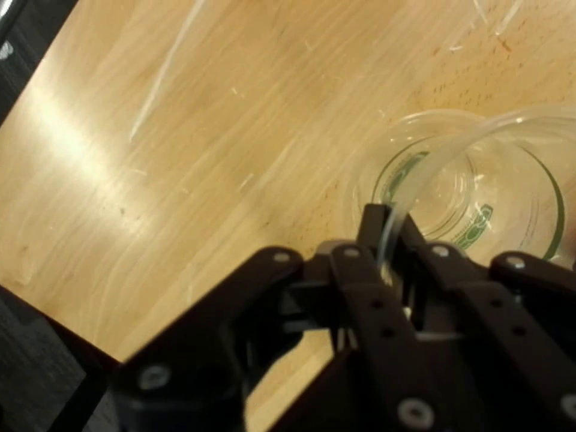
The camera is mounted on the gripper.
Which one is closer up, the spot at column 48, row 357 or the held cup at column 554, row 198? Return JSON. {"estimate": "held cup at column 554, row 198"}
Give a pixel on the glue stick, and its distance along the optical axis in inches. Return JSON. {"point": null, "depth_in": null}
